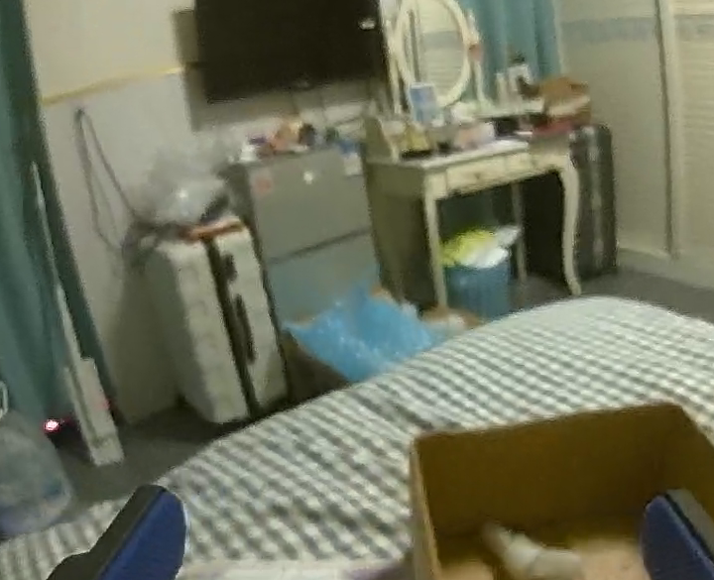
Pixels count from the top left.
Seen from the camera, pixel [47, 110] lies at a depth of 177 cm.
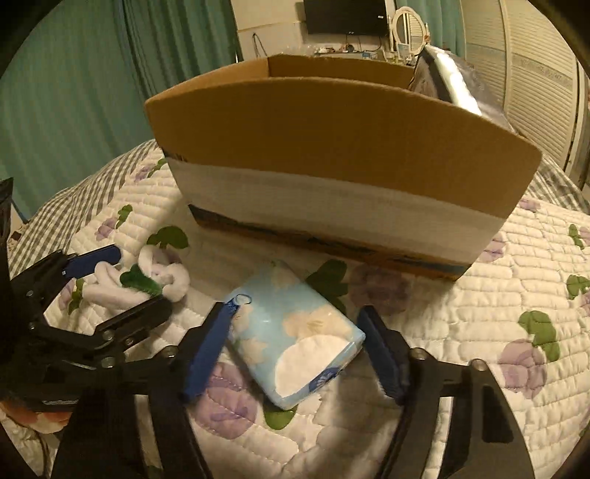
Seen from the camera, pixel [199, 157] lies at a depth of 11 cm.
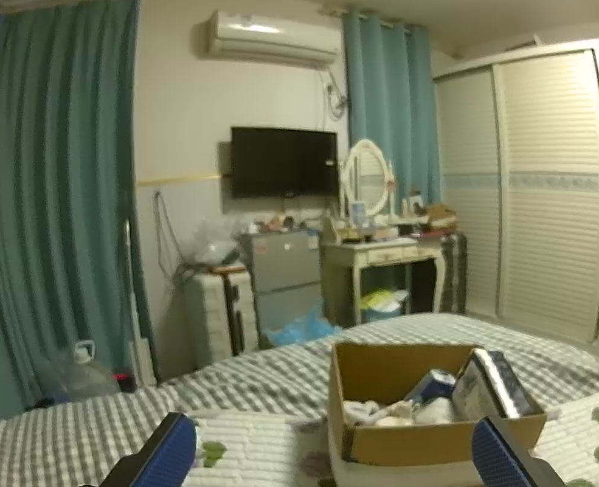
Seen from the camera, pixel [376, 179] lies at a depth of 261 cm.
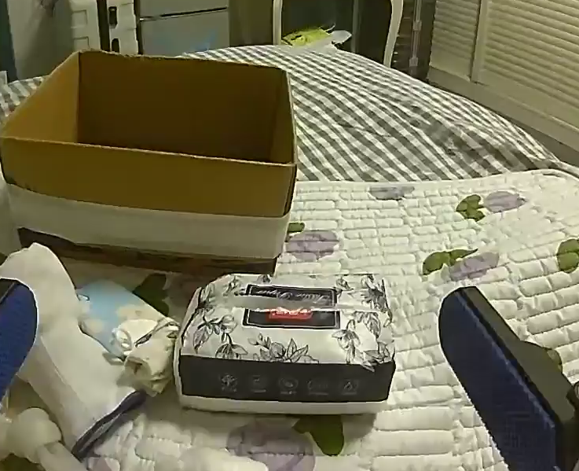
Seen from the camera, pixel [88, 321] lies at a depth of 30 cm.
